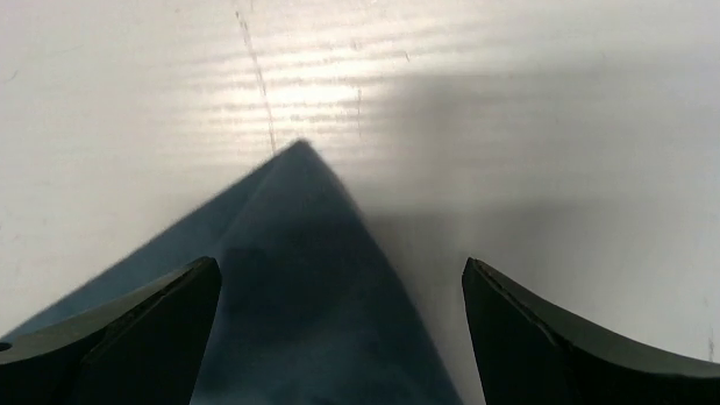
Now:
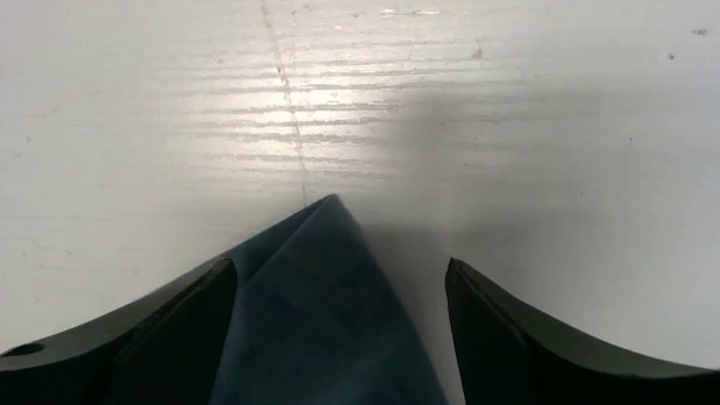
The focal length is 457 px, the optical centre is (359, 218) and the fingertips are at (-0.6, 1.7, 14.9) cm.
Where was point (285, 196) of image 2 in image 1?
[255, 148]
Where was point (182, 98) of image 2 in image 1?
[141, 52]
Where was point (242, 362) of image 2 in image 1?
[224, 319]
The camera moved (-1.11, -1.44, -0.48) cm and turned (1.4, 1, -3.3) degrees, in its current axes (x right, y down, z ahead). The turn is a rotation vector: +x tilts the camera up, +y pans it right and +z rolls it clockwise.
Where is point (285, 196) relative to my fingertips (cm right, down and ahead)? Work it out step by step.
In image 1: (255, 148)
Lens distortion: small
Without the rotation = (255, 148) rotated by (-1.4, -1, 3.3) degrees = (251, 153)
Disparity in y = 153 - 196 = -43 px
Pixels from centre = 153 - 218 = -65 px
Depth = (focal length * move down - pixels from centre * move ahead) / disparity = (457 * (-1.44) - (-65) * (-0.48)) / (-43) = (-658.08 - 31.2) / (-43) = -689.28 / (-43) = 16.0 cm
Right of the camera = (x - centre x) * depth / focal length = (285 - 359) * 16.0 / 457 = -2.6 cm
Down from the camera = (y - centre y) * depth / focal length = (196 - 218) * 16.0 / 457 = -0.8 cm
Offset = (right, down, depth) - fingertips = (-2.6, -0.8, 16.0) - (-0.6, 1.7, 14.9) = (-2.0, -2.5, 1.1) cm
Would the fingertips close on that exact spot? no
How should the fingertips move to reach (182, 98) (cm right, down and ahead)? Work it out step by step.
In image 1: (141, 52)
Lens distortion: small
Without the rotation = (141, 52) rotated by (-1.4, -1, 3.3) degrees = (143, 51)
Disparity in y = 51 - 98 = -47 px
Pixels from centre = 51 - 218 = -167 px
Depth = (focal length * move down - pixels from centre * move ahead) / disparity = (457 * (-1.44) - (-167) * (-0.48)) / (-47) = (-658.08 - 80.16) / (-47) = -738.24 / (-47) = 15.7 cm
Right of the camera = (x - centre x) * depth / focal length = (182 - 359) * 15.7 / 457 = -6.1 cm
Down from the camera = (y - centre y) * depth / focal length = (98 - 218) * 15.7 / 457 = -4.1 cm
Offset = (right, down, depth) - fingertips = (-6.1, -4.1, 15.7) - (-0.6, 1.7, 14.9) = (-5.5, -5.8, 0.8) cm
Would the fingertips close on that exact spot? no
